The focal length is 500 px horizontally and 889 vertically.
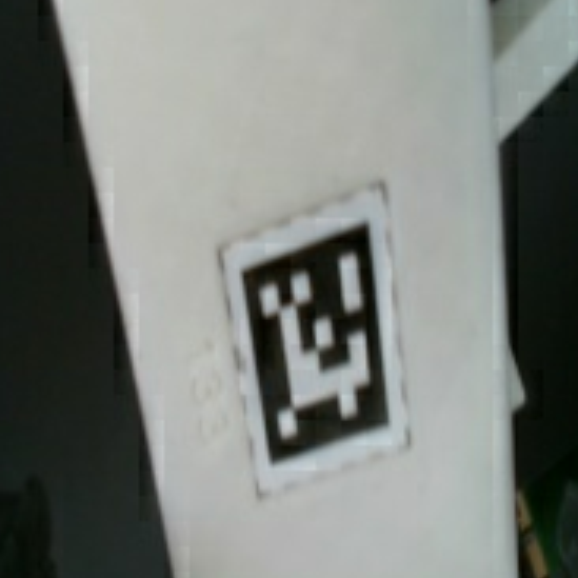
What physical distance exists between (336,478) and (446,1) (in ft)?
0.15

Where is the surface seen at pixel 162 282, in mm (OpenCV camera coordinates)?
(-19, -1, 75)

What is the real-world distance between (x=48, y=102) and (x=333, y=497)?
0.21 meters

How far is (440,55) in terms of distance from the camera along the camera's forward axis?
0.07 metres

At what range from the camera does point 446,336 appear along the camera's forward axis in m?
0.08

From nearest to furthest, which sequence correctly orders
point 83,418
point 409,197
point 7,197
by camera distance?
point 409,197 → point 7,197 → point 83,418

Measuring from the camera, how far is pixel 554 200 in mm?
267

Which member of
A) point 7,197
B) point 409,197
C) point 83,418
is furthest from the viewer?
point 83,418

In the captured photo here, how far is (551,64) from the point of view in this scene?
0.22 meters

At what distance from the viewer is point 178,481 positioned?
0.08m

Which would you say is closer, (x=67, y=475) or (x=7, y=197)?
(x=7, y=197)

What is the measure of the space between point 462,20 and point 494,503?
45mm

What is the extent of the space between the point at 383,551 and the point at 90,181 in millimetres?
208

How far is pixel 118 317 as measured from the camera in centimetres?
27.6

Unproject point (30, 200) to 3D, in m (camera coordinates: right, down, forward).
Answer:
(-0.133, -0.026, 0.252)

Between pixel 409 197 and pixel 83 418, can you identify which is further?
pixel 83 418

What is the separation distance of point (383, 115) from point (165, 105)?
0.03 m

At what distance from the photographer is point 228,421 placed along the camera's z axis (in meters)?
0.08

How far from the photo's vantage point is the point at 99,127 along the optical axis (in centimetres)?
7.0

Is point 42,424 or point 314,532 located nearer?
point 314,532

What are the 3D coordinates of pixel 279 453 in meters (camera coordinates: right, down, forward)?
(-0.002, 0.015, 0.082)

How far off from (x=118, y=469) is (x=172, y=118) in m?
0.27

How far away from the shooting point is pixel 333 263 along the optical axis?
76 millimetres
